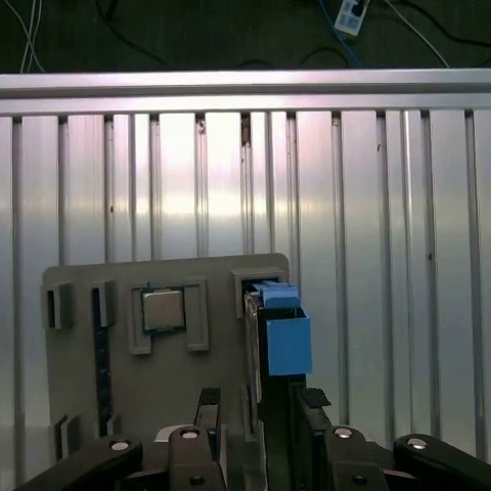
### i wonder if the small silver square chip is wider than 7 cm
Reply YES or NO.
NO

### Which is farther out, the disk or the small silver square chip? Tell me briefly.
It would be the small silver square chip.

